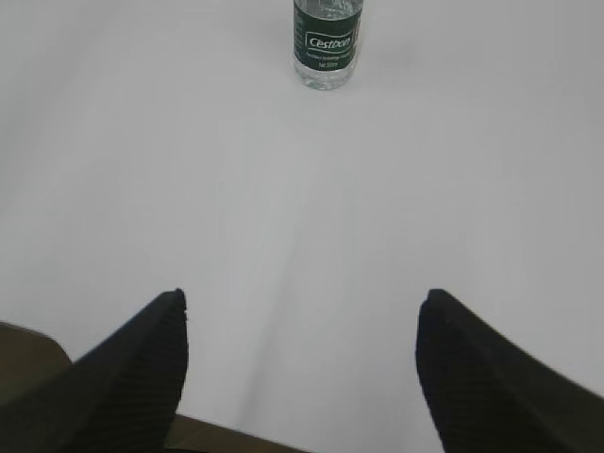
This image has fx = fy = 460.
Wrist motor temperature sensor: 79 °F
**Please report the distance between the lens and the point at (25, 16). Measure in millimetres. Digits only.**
497

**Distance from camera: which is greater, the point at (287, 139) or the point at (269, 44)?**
point at (269, 44)

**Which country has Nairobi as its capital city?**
Nairobi is the capital city of Kenya.

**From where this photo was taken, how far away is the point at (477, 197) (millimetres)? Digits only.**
391

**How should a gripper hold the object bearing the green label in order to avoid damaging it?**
Gently, without squeezing hard.

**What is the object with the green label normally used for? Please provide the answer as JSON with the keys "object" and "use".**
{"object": "bottle", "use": "holding drinking water"}

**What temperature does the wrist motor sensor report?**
79 °F.

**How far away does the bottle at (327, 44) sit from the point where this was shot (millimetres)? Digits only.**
403

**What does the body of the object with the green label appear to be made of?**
Clear plastic.

